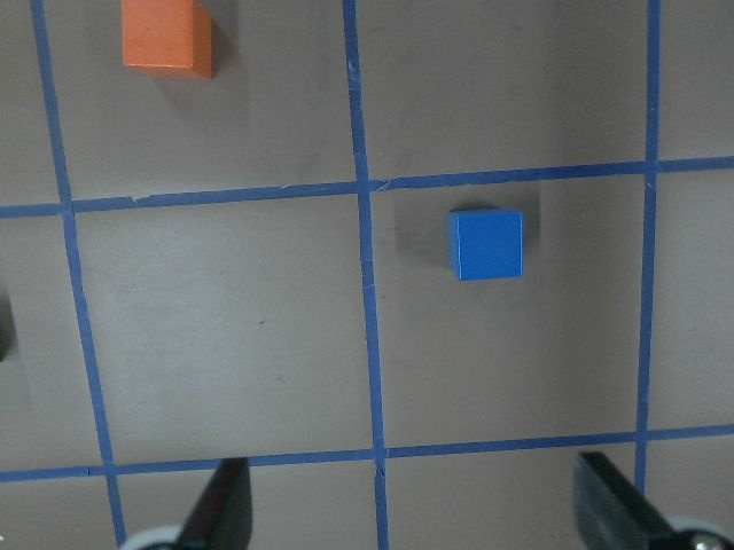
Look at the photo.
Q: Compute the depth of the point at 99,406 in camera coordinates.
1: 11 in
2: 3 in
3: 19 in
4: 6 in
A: 3
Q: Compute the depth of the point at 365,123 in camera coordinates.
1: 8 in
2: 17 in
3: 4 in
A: 2
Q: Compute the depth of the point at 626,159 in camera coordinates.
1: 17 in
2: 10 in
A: 1
